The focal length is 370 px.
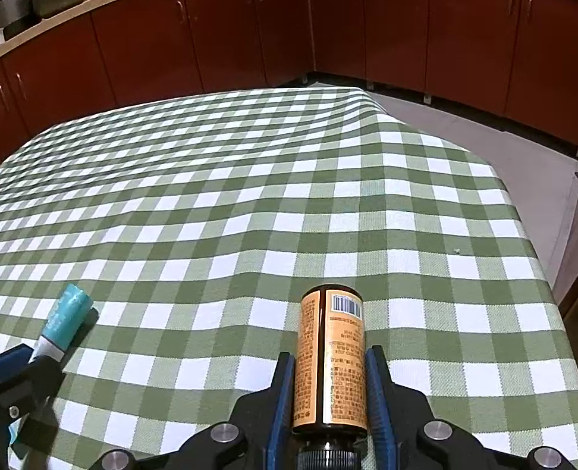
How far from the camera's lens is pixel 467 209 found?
7.27 inches

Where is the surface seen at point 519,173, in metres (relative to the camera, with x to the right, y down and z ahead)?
(0.864, -0.258, 1.179)

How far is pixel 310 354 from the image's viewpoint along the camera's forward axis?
0.110m

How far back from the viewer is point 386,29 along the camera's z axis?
1490mm

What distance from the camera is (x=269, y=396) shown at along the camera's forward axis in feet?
0.298

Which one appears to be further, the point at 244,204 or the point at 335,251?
the point at 244,204

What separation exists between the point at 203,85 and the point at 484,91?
47.87 inches

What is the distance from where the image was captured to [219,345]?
5.66 inches

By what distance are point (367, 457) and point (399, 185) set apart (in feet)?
0.486

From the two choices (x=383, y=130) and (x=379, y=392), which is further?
(x=383, y=130)

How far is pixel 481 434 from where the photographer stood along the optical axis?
0.322ft

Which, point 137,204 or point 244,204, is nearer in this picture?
point 244,204

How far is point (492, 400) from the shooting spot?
106mm

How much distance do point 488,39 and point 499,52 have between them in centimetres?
7.2

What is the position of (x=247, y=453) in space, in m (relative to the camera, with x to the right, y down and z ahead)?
(-0.010, 0.048, 0.071)

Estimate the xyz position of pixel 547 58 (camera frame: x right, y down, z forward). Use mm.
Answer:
(987, -746, 1055)

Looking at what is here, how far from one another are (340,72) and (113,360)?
1970 mm

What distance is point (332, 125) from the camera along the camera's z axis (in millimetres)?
292

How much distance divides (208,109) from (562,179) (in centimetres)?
136.6

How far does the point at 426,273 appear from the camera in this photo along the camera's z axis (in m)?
0.154

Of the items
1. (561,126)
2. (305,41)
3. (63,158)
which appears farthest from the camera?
(305,41)

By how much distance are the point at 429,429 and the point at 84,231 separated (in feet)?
0.798

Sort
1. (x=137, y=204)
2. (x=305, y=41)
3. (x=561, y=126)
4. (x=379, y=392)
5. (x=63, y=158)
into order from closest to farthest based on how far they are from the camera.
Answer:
(x=379, y=392)
(x=137, y=204)
(x=63, y=158)
(x=561, y=126)
(x=305, y=41)
